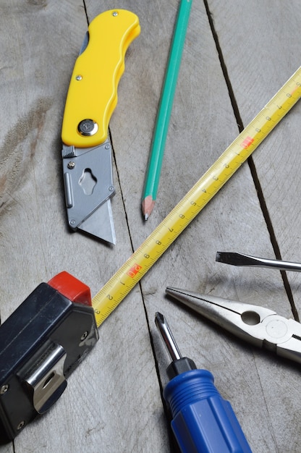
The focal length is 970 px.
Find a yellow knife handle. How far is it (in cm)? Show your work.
Location: (98, 79)
Edges: (76, 145), (119, 9)
Apparent span = √((119 - 76)² + (145 - 9)²) = 143 px
True span ≈ 9.4 cm
Distance from the camera = focal length × true span / apparent span = 970 × 9.4 / 143 = 63.8 cm
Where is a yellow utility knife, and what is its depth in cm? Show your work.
Location: (94, 122)
Edges: (83, 229), (107, 11)
Apparent span = √((107 - 83)² + (229 - 11)²) = 219 px
True span ≈ 14.1 cm
Distance from the camera = focal length × true span / apparent span = 970 × 14.1 / 219 = 62.5 cm
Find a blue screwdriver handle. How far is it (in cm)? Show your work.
Location: (202, 415)
Edges: (175, 377), (229, 452)
Apparent span = √((229 - 175)² + (452 - 377)²) = 92 px
True span ≈ 4.9 cm
Distance from the camera = focal length × true span / apparent span = 970 × 4.9 / 92 = 51.7 cm
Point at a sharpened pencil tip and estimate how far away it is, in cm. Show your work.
Location: (147, 206)
Edges: (145, 219), (150, 195)
Apparent span = √((150 - 145)² + (219 - 195)²) = 25 px
True span ≈ 1.5 cm
Distance from the camera = focal length × true span / apparent span = 970 × 1.5 / 25 = 58.2 cm
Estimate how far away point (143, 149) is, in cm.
63.4
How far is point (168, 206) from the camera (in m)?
0.613
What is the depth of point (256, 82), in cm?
66.4
